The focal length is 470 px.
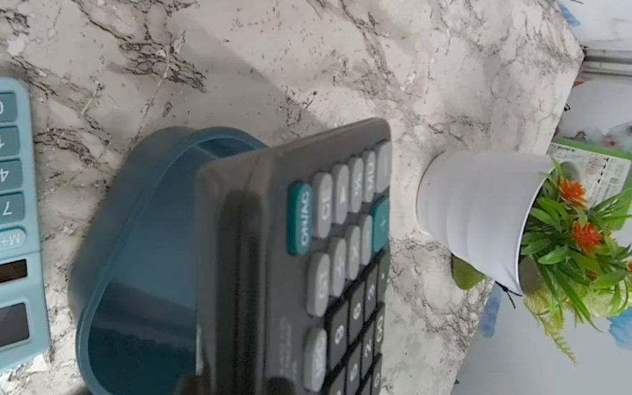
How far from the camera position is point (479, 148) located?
2.029 feet

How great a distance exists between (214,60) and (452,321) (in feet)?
1.653

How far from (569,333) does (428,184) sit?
0.344m

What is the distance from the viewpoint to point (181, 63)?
304mm

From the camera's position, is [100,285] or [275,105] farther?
[275,105]

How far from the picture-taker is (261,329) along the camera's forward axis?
91 millimetres

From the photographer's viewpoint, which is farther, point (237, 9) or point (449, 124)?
point (449, 124)

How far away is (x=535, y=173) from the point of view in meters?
0.465

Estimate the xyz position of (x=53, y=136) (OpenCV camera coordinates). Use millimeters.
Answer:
(-157, -33, 259)

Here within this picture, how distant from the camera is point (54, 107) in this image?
25.3 cm

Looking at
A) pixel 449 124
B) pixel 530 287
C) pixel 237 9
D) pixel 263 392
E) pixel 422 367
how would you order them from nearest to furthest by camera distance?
1. pixel 263 392
2. pixel 237 9
3. pixel 530 287
4. pixel 449 124
5. pixel 422 367

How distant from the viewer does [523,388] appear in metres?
0.750

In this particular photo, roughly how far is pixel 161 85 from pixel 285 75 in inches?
4.30

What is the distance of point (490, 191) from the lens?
0.475 m

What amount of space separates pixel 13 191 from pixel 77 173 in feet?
0.146

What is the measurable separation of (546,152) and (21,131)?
71.4 centimetres

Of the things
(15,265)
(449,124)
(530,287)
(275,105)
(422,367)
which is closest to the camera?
(15,265)

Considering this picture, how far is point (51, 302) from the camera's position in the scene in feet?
0.950

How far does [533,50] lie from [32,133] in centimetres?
60.8

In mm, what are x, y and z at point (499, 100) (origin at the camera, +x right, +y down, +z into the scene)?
(218, -116, 622)

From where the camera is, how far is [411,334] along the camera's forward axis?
62.3 cm

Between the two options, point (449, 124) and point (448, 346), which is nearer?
point (449, 124)

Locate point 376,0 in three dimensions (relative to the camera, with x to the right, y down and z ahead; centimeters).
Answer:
(5.2, -16.5, 41.9)
